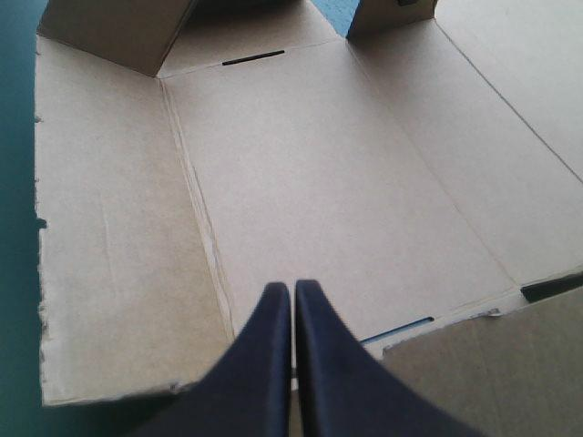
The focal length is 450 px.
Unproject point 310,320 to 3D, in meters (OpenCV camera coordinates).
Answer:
(0.005, 0.026, 0.094)

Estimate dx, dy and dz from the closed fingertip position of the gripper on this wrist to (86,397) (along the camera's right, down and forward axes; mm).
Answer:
(-85, 52, 68)

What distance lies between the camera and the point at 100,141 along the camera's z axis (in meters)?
0.31

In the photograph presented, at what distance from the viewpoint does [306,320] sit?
0.09 m

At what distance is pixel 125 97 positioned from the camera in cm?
36.8

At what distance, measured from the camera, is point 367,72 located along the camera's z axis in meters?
0.42

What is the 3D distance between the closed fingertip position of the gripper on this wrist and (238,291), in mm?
167

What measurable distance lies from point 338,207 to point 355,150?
0.194 ft

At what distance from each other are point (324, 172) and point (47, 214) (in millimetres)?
187

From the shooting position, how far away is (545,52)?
0.44 metres

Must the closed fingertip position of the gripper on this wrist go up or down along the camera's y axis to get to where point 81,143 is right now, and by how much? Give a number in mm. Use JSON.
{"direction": "up", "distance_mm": 66}

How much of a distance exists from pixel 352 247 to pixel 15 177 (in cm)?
25.2

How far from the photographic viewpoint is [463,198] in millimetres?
328

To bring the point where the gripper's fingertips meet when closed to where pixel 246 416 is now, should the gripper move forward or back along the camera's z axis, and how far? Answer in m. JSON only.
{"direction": "back", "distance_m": 0.057}

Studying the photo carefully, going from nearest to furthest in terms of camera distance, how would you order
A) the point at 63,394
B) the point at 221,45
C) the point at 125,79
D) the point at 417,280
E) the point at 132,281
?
the point at 63,394 < the point at 132,281 < the point at 417,280 < the point at 125,79 < the point at 221,45

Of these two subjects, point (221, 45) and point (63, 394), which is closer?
point (63, 394)

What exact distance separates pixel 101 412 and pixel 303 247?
14.8cm

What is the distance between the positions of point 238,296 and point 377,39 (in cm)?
30.5

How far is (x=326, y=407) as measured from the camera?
65 mm

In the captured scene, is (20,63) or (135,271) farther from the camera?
(20,63)

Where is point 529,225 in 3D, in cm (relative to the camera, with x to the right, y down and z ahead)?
(16.7, 2.0, 31.5)

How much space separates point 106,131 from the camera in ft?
1.05

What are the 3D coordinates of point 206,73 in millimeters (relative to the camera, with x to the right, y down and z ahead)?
(-76, -114, 418)

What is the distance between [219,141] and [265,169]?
0.05 metres

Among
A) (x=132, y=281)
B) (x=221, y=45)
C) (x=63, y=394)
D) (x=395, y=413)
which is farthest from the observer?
(x=221, y=45)

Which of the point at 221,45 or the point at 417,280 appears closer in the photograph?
the point at 417,280

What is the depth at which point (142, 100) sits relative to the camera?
0.38 m
